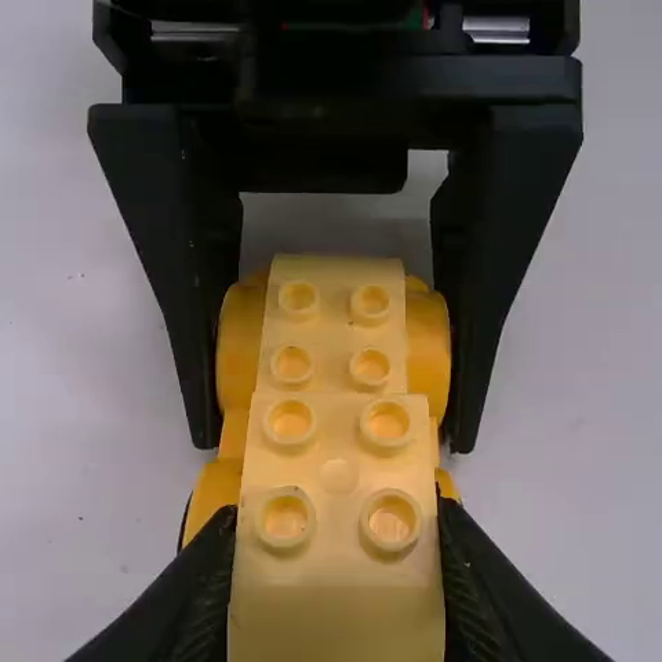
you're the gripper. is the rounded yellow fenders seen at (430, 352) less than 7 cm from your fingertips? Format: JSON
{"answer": true}
